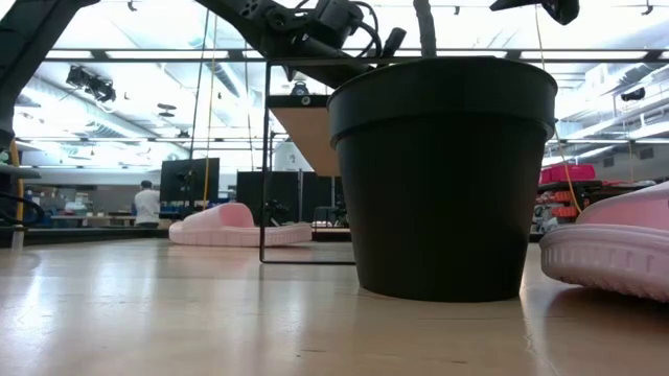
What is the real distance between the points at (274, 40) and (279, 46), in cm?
1.1
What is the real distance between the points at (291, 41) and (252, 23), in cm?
5.7
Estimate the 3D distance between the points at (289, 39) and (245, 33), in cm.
6.7
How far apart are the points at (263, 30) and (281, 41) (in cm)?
2.8
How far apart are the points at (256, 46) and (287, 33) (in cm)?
5.7
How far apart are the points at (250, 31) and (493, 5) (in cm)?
35.1
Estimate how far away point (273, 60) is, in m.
0.525
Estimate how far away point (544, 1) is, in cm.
46.9
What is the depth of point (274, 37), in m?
0.479
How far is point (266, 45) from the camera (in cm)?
49.2
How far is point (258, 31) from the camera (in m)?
0.474
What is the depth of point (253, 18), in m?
0.473
